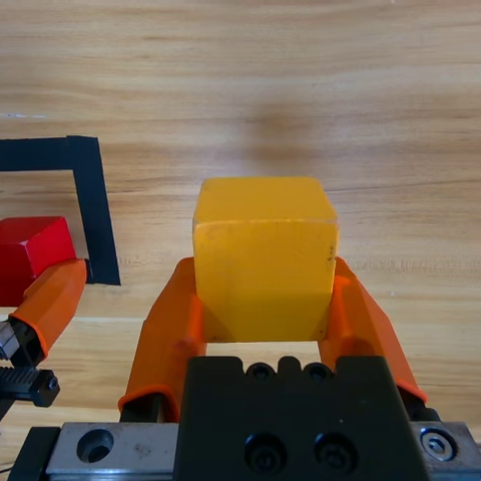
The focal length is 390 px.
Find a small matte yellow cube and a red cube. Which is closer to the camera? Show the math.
Small matte yellow cube: pixel (266, 230), depth ≈ 10.6 cm
Red cube: pixel (7, 255), depth ≈ 20.5 cm
Compare the depths: 10.6 < 20.5
Closer: small matte yellow cube
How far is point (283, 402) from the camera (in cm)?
7.0
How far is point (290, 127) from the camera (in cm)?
22.6
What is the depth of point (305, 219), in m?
0.105
